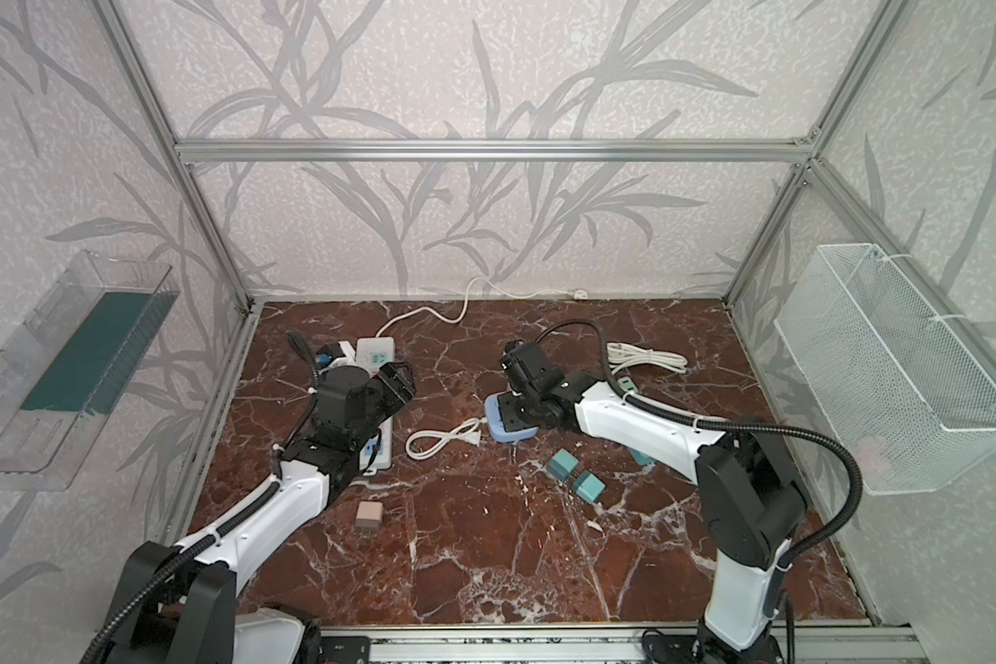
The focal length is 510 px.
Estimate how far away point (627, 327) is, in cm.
120.7
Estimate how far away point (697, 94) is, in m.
0.918
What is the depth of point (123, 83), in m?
0.850
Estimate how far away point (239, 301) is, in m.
1.253
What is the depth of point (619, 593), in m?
0.825
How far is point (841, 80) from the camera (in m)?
0.886
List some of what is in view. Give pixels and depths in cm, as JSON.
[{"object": "white power strip cable", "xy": [579, 295], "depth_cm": 125.9}, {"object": "white wire mesh basket", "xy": [896, 416], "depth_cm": 79.0}]
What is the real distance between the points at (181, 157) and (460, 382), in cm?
69.1
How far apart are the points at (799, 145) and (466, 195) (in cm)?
63.9
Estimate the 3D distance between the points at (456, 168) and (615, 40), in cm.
35.5
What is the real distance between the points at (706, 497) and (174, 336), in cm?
97.0
